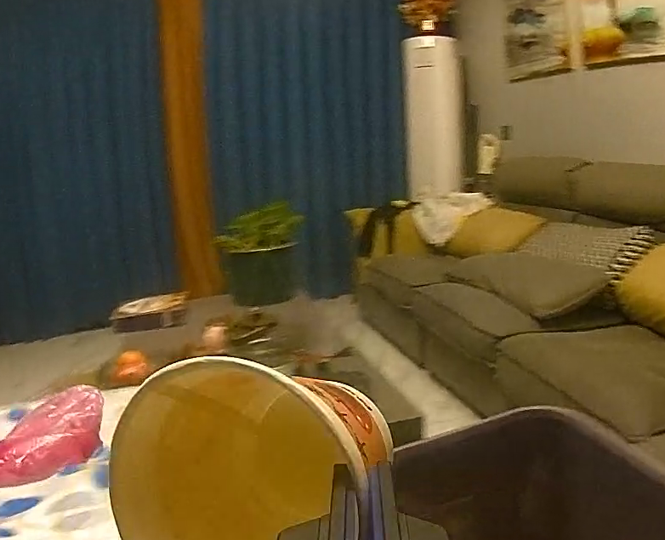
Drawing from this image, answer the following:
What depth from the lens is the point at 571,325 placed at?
154.9 centimetres

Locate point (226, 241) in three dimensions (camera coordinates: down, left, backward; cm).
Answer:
(-8.2, 29.4, -144.9)

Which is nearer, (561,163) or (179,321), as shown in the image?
(179,321)

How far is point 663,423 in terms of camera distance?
3.117ft

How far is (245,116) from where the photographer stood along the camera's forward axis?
3254 millimetres

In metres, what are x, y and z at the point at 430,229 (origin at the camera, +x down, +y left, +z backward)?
(-0.217, -0.503, -2.690)

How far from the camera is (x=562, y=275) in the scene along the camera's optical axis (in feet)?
5.65

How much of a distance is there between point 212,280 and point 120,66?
153.5 cm

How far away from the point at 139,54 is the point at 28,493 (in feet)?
10.46

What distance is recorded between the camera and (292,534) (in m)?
0.09

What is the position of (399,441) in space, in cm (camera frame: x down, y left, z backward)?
(33.8, -13.2, -99.7)

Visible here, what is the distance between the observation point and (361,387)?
1.09m

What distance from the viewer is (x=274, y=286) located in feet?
4.50

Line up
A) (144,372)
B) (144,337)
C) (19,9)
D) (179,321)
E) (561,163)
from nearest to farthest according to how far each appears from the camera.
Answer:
(144,372), (144,337), (179,321), (561,163), (19,9)

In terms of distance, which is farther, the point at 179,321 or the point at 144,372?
the point at 179,321

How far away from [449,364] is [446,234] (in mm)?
901

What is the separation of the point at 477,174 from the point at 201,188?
178.3 cm

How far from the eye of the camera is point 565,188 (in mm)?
2276

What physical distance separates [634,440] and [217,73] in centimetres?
306.6

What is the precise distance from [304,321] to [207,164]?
1.92 m

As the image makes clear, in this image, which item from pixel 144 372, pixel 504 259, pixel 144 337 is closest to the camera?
pixel 144 372

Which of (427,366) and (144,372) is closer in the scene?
(144,372)

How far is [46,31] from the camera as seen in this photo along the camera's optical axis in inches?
109.67
